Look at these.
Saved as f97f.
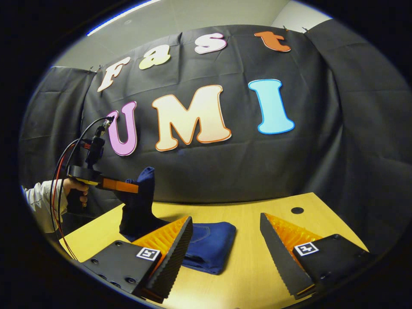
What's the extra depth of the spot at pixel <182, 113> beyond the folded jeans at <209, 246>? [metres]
It's 0.32 meters farther away.

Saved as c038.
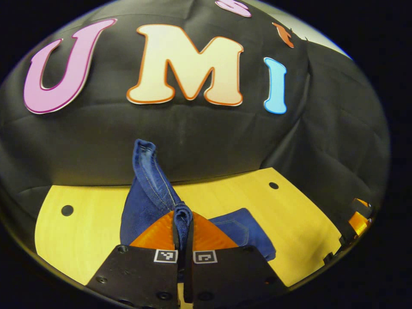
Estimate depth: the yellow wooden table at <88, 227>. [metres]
About 0.23 meters from the camera.

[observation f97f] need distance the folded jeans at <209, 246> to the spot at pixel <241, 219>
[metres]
0.24 meters or so.

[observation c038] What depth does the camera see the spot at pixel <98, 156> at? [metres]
The spot at pixel <98, 156> sits about 0.30 meters away.

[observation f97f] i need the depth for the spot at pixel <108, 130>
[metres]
0.70 meters or so.

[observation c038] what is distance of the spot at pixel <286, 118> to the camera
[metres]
The camera is 0.54 meters from the spot at pixel <286, 118>.

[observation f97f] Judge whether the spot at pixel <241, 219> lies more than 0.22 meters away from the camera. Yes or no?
Yes

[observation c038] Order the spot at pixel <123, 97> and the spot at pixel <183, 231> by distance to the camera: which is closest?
The spot at pixel <183, 231>.

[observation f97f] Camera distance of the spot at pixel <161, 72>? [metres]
It's 0.63 meters away.

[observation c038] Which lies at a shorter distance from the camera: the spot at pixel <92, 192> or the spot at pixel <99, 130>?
The spot at pixel <99, 130>.

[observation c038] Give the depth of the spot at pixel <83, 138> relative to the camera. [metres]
0.25 meters or so.

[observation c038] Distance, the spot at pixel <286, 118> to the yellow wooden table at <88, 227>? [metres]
Estimated: 0.88 meters.

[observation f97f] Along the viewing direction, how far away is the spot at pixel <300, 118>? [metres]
0.48 meters.

